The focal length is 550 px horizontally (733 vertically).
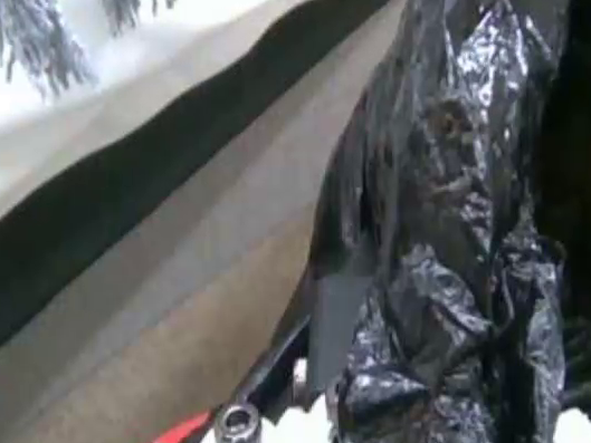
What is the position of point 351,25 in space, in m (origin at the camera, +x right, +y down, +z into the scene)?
(0.049, -0.129, 0.481)

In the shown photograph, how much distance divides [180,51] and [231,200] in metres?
0.287

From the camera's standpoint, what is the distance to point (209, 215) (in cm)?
53.0

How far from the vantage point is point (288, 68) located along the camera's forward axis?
43.0cm

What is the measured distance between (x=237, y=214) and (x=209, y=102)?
192mm

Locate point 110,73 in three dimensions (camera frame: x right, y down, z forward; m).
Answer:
(-0.076, -0.046, 0.234)

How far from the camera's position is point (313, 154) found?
59.2cm

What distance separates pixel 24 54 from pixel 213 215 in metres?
0.332

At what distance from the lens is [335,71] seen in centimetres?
55.4

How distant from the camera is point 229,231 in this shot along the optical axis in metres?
0.556

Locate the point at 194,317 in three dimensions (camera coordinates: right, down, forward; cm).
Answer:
(-10.0, 7.2, 55.3)

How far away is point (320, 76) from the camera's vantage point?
54.5cm

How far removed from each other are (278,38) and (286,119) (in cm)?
15.2

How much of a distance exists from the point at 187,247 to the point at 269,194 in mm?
97

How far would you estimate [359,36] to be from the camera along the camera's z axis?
0.546 m

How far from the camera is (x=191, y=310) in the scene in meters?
0.556

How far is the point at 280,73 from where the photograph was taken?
1.394 feet

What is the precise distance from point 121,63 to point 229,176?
28.9 cm
